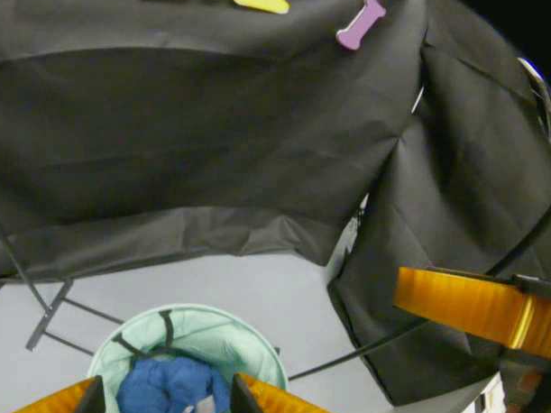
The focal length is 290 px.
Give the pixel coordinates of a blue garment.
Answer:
(169,398)

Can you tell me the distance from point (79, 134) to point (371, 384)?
1.312 m

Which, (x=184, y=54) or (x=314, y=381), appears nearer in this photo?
(x=184, y=54)

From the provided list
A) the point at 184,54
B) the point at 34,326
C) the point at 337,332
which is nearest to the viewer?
the point at 184,54

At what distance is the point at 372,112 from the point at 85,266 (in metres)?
1.095

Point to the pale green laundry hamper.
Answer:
(230, 338)

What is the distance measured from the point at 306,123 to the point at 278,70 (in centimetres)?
20.5

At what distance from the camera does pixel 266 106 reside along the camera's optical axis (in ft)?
2.361

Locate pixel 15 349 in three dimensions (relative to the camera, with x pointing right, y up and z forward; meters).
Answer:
(-0.819, -0.518, 0.533)

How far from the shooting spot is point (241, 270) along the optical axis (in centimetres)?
114.3

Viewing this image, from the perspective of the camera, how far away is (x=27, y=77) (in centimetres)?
35.5

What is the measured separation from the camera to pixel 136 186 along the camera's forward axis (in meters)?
0.711

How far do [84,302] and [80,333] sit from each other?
0.441 feet

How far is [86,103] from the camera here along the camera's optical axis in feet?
1.567

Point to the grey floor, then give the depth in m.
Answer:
(284, 289), 1.146 m

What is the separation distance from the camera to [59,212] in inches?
24.58

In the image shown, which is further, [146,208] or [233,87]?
[146,208]

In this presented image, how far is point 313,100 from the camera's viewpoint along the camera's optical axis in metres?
0.745

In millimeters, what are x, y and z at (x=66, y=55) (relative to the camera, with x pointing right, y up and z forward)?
(-346, 364, 377)

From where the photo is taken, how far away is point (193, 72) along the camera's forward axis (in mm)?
560
